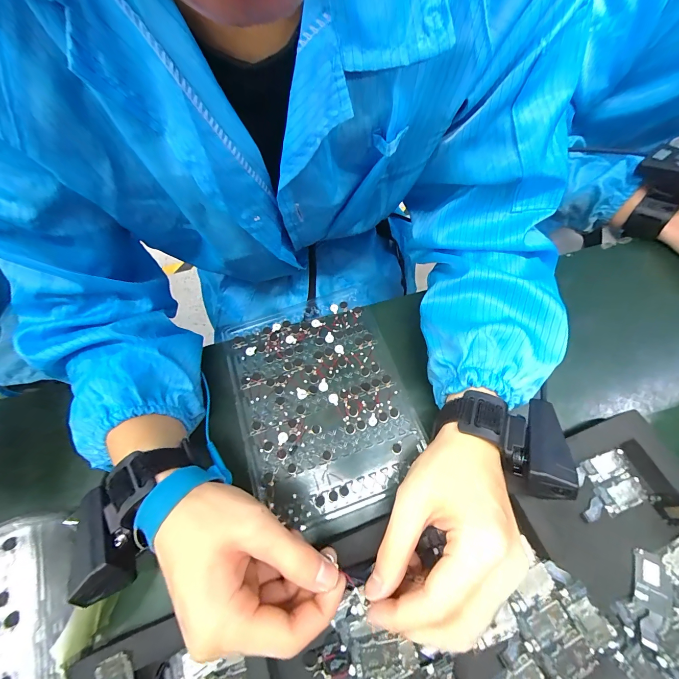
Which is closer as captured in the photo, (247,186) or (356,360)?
(247,186)

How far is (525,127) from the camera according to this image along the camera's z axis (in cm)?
23.9

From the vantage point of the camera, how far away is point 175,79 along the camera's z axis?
16.7cm

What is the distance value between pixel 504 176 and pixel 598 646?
36.2cm

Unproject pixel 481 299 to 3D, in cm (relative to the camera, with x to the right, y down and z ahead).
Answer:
(12.9, -3.6, 28.1)

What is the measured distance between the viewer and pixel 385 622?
6.83 inches

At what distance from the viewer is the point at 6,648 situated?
0.213 metres

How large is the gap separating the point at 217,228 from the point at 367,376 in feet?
0.653

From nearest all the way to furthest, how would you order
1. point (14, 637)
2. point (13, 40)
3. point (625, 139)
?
point (13, 40), point (14, 637), point (625, 139)

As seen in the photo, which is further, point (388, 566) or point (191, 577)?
point (388, 566)

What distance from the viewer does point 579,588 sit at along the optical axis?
0.235m

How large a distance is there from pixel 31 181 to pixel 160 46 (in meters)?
0.133

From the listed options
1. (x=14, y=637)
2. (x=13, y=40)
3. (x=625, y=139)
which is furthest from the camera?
(x=625, y=139)

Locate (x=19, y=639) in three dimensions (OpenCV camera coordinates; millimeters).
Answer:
(-225, 211, 216)

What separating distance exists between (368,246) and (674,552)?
42.7 cm

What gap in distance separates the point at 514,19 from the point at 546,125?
8.2 centimetres

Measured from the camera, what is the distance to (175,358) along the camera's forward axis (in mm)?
291

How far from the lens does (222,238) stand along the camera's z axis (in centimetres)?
27.7

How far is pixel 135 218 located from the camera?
0.827 feet

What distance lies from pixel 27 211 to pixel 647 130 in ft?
2.120

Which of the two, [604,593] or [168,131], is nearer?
[168,131]

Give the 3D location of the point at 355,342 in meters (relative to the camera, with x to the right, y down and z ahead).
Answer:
(0.017, 0.003, 0.341)

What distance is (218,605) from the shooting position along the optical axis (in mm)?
159
